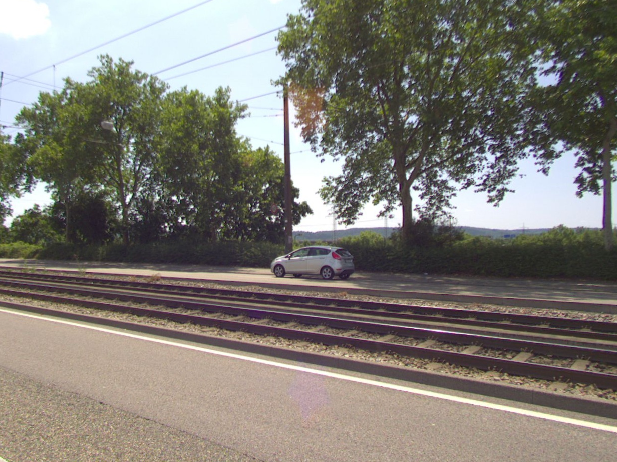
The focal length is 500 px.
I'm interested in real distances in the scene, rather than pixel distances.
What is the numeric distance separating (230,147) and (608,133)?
21.2 m

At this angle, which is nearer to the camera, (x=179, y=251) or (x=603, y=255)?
(x=603, y=255)

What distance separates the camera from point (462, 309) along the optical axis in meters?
12.0

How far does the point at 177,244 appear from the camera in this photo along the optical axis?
39.9m

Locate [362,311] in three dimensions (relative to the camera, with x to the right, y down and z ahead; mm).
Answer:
(1254, 1851, 12079)

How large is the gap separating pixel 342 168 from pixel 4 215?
55.2 metres

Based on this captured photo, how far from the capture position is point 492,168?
86.1 feet

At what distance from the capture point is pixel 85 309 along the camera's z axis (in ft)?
37.1

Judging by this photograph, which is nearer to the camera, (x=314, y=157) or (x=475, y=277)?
(x=475, y=277)

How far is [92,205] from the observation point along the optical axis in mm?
45492

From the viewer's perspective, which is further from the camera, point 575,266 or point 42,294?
point 575,266

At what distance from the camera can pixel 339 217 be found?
30236 millimetres

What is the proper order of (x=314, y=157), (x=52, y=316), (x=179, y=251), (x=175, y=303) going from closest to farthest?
(x=52, y=316) → (x=175, y=303) → (x=314, y=157) → (x=179, y=251)

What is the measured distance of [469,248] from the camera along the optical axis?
2599 cm

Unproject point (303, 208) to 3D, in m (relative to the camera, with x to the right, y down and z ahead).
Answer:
(-0.53, -1.93, 44.16)

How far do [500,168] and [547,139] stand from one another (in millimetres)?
2392

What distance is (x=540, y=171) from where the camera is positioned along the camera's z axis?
88.9ft

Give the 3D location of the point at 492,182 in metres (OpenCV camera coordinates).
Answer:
(9.14, -2.38, 26.55)

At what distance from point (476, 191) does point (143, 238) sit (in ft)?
83.2

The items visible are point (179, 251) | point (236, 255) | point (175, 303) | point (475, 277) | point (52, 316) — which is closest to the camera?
point (52, 316)

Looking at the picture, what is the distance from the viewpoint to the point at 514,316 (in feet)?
34.5

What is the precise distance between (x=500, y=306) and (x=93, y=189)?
159 feet

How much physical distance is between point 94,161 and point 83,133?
229 centimetres
